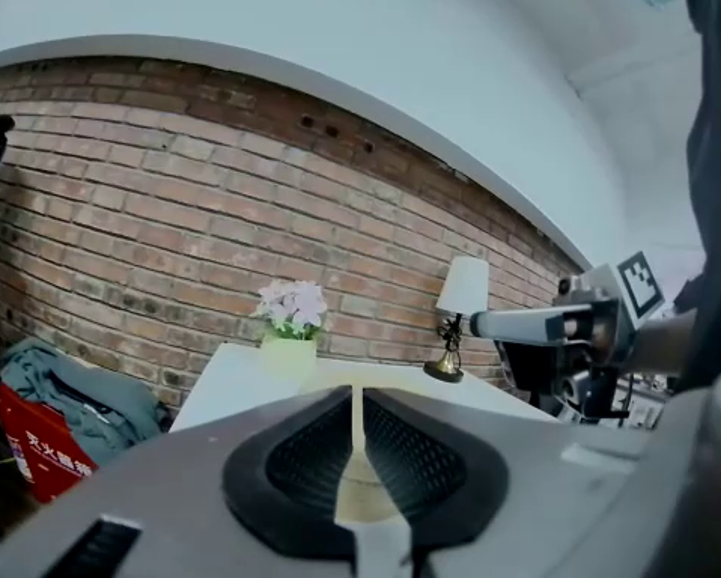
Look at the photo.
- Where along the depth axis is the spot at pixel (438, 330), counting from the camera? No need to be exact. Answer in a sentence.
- The spot at pixel (438, 330) is at a depth of 79 cm.
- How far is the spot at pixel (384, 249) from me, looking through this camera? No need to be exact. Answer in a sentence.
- The picture puts the spot at pixel (384, 249) at a depth of 67 cm.
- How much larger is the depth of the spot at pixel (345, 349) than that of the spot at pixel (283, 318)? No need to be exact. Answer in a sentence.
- Along the depth axis, the spot at pixel (345, 349) lies beyond the spot at pixel (283, 318) by 22 cm.
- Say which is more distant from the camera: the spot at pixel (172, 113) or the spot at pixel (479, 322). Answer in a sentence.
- Ranking the spot at pixel (172, 113) and the spot at pixel (479, 322) by depth, the farther comes out as the spot at pixel (172, 113).
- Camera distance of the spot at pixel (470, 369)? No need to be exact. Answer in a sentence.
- The depth at the spot at pixel (470, 369) is 89 cm.
